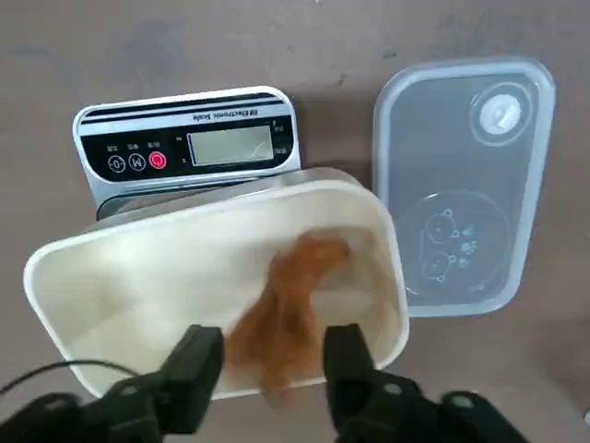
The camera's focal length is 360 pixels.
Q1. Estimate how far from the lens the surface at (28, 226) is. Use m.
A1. 0.279 metres

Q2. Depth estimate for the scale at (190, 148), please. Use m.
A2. 0.234 metres

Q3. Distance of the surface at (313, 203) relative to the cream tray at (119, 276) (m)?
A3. 0.147 metres

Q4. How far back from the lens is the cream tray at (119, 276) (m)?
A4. 0.248 metres

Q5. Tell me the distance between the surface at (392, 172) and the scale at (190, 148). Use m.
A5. 0.139 metres

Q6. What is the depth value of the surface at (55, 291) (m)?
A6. 0.200 metres

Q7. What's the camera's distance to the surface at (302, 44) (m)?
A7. 0.223 metres

